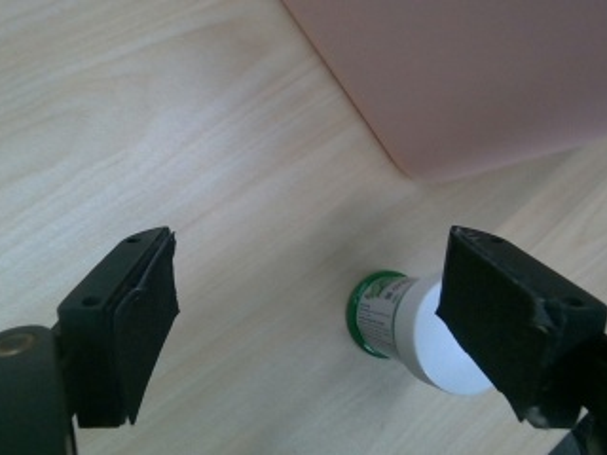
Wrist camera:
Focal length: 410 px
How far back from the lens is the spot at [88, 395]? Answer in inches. 2.6 in.
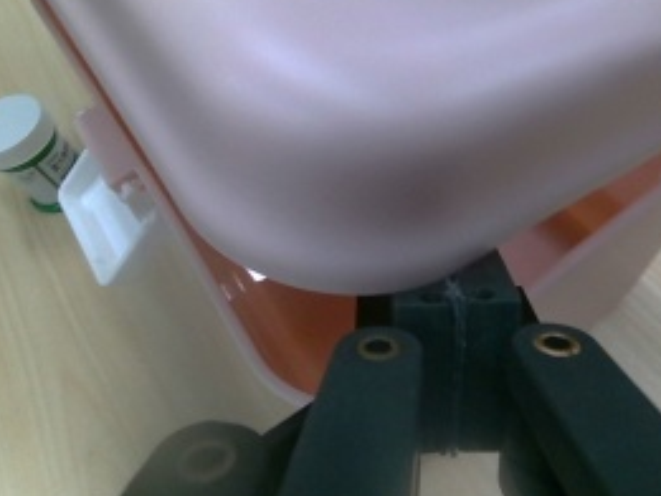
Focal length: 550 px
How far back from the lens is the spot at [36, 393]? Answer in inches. 10.7 in.
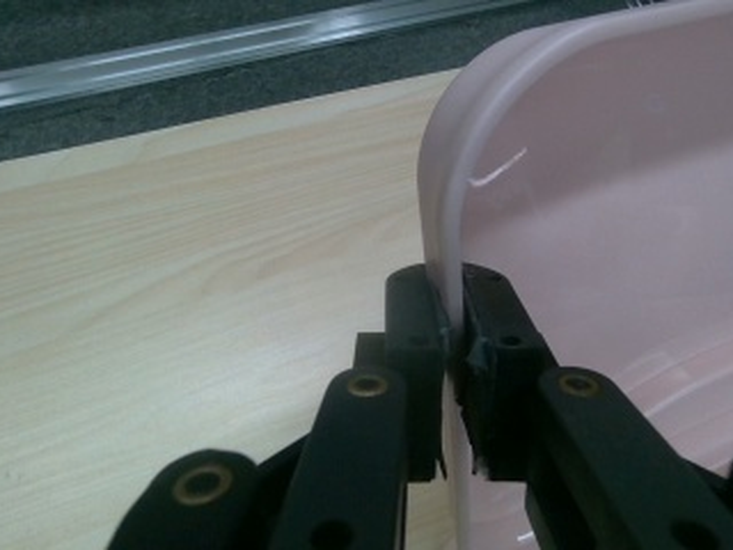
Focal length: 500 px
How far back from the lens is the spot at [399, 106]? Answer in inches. 13.7 in.
